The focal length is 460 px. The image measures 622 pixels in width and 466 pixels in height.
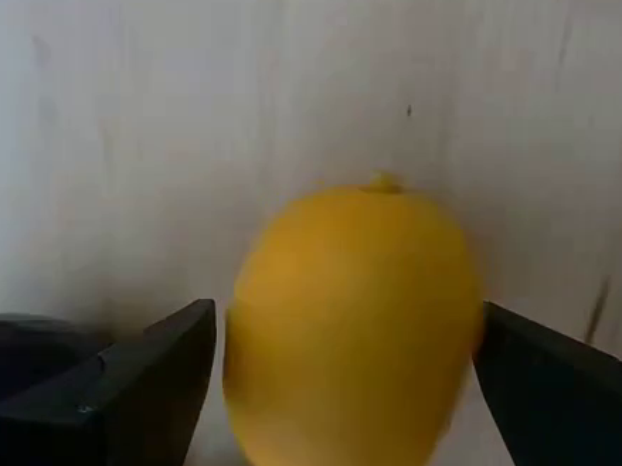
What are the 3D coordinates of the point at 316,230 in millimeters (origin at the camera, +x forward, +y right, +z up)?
(94, 1, 1)

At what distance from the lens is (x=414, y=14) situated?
117 millimetres

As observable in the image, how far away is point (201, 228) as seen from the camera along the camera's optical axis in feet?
0.431

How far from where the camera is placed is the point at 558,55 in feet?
0.384

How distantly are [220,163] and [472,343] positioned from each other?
0.079 m

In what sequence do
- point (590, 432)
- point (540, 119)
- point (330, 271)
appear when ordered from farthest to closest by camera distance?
point (540, 119)
point (330, 271)
point (590, 432)

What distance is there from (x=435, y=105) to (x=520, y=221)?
4.0cm

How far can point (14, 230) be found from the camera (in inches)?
5.30

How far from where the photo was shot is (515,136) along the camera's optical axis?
0.122m

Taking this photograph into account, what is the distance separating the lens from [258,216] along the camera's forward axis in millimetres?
130

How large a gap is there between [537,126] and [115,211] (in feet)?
0.389

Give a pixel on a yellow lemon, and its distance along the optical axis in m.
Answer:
[352, 336], 0.086 m

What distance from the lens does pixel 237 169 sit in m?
0.127

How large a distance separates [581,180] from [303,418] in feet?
0.315

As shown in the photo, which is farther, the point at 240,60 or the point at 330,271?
the point at 240,60

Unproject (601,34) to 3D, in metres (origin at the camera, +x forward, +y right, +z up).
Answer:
(0.116, 0.073, 0.050)

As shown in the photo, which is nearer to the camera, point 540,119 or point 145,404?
point 145,404

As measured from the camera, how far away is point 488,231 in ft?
0.418
